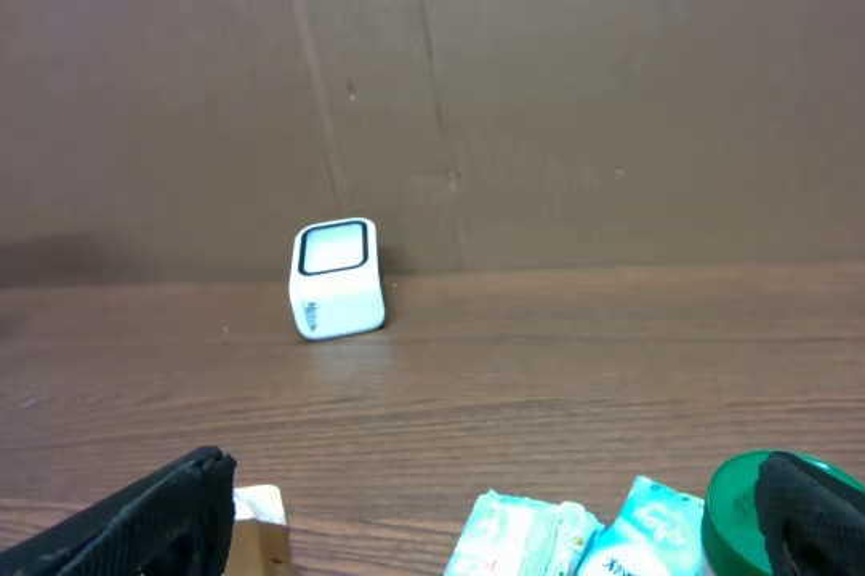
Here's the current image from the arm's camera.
**Question:** Please estimate how far the packet at 524,538 lies ahead of the gripper tips along its pointing axis. Use cm.
**Answer:** Looks like 11.7 cm.

**Question:** vertical distance from gripper axis to the packet at 524,538 (gripper frame)? Use cm.
**Answer:** 15.9 cm down in the tool frame.

**Question:** I need to line up with the packet at 524,538. How far sideways? Use cm.
**Answer:** Should be 0.8 cm right.

